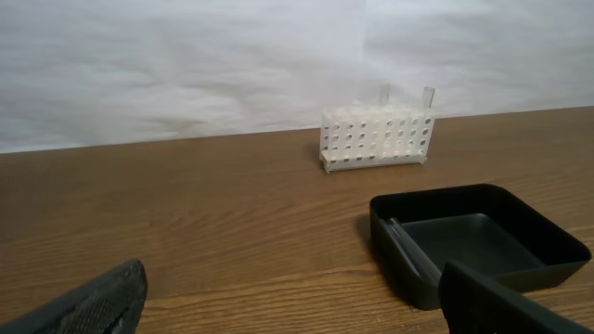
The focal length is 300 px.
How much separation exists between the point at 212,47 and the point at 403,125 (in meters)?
0.362

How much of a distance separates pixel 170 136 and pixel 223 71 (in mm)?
172

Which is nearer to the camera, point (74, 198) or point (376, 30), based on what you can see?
point (74, 198)

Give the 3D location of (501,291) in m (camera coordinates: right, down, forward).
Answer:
(0.053, 0.031, 0.075)

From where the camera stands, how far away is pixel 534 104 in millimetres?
747

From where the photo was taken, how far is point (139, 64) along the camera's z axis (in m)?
0.533

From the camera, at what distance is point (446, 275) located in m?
0.093

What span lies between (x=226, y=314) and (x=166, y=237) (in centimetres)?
13.8

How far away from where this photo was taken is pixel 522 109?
749 millimetres

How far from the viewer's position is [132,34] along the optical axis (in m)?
0.509

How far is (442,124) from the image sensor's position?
0.680 meters

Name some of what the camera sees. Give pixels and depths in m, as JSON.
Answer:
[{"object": "white wall", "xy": [186, 64], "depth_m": 0.549}]

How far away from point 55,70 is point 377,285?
1.996 feet

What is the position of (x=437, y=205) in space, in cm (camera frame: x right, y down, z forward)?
(18.3, 4.7, 37.7)

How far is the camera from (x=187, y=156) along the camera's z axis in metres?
0.545

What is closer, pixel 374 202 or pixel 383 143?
pixel 374 202

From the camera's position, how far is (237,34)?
540 millimetres
